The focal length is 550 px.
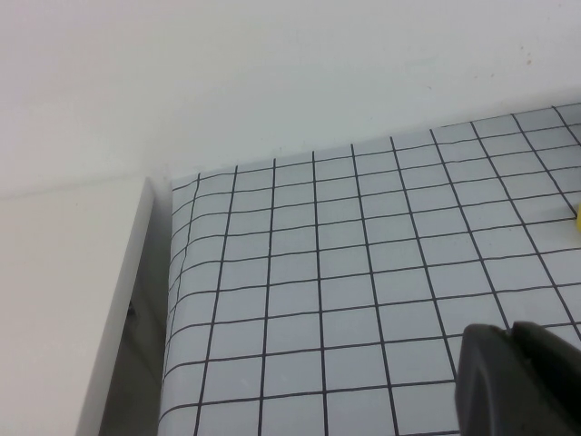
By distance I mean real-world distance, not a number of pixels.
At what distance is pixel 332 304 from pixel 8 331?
30.7 cm

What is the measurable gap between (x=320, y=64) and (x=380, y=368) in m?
0.343

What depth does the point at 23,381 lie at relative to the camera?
474 millimetres

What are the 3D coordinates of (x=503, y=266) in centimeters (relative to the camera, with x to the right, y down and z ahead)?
(18.2, 3.8, 48.2)

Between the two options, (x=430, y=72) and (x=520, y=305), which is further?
(x=430, y=72)

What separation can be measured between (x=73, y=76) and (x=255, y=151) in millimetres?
219

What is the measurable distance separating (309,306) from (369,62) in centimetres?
28.8

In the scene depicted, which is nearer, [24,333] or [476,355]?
[476,355]

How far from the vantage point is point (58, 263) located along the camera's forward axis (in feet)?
1.940

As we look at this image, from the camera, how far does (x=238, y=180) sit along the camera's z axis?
679 millimetres

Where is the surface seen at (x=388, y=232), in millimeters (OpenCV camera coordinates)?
(95, 9, 547)

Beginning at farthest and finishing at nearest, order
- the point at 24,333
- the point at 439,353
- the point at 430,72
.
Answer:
the point at 430,72 > the point at 24,333 > the point at 439,353

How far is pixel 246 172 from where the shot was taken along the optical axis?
689 mm

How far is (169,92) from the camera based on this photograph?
62.6 centimetres

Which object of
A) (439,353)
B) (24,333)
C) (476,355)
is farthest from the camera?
(24,333)

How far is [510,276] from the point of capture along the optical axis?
47.2cm

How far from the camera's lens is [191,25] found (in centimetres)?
57.7

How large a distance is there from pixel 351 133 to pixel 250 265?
224 mm

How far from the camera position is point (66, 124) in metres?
0.647

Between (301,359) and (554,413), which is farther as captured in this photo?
(301,359)

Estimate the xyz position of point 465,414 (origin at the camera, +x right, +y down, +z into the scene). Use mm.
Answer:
(34, 38, 110)

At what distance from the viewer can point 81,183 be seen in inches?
27.58

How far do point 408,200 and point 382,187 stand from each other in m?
0.039
